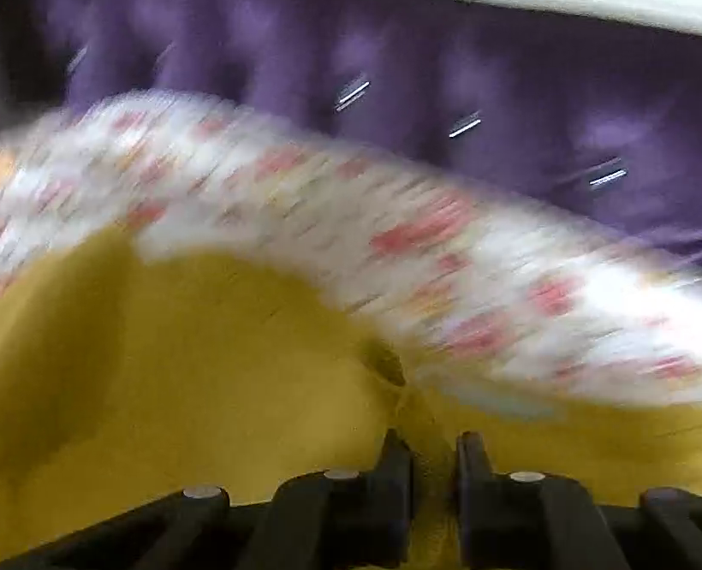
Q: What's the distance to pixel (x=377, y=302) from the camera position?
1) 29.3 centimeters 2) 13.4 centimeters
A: 1
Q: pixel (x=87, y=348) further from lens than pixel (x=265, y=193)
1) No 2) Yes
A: 1
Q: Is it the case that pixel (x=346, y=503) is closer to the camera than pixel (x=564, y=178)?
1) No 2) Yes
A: 2
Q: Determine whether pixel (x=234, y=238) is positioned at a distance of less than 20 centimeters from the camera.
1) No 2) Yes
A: 1
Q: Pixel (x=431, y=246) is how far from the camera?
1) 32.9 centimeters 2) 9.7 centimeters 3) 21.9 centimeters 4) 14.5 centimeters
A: 1
